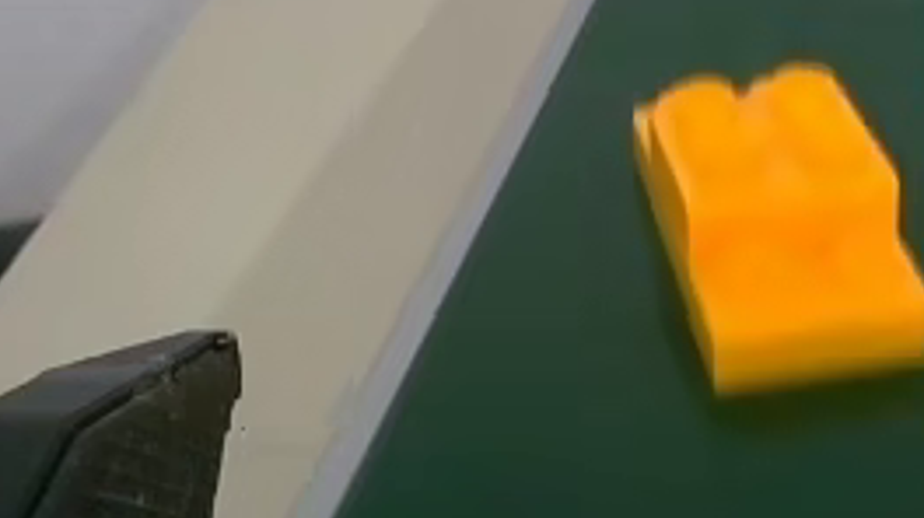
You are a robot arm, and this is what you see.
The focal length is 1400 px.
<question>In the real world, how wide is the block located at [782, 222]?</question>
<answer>0.032 m</answer>
